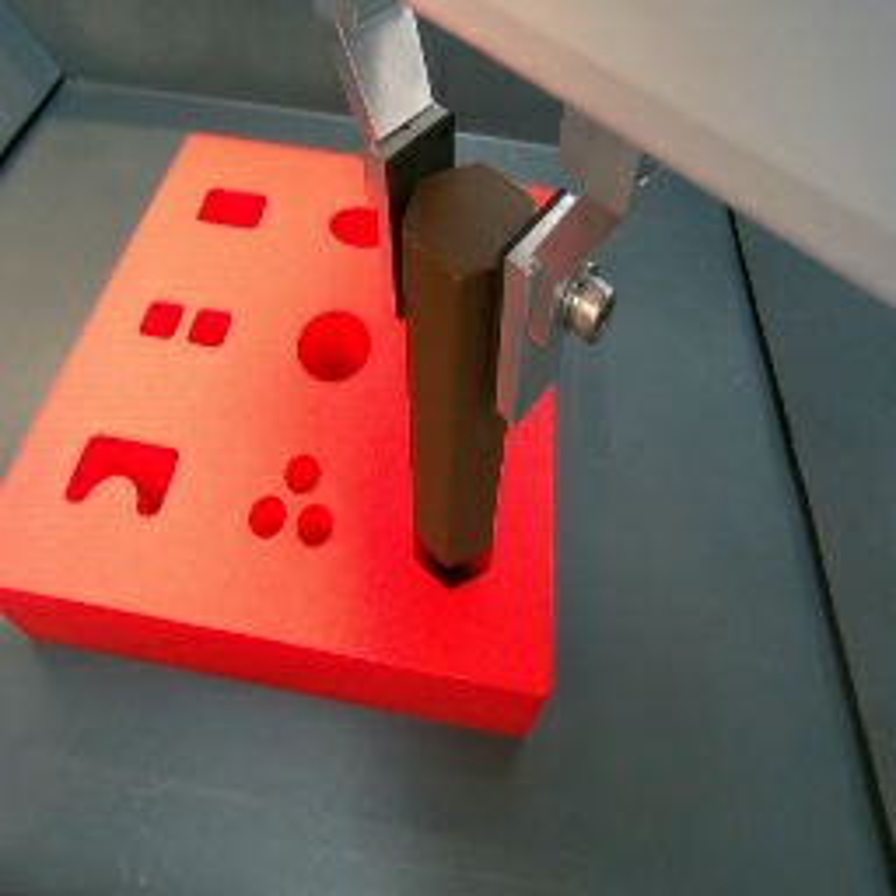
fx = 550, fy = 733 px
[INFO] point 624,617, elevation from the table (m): 0.00
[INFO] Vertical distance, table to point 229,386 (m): 0.05
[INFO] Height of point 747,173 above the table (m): 0.21
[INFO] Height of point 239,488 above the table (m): 0.05
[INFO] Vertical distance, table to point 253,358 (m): 0.05
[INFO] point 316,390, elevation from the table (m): 0.05
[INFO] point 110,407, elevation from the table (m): 0.05
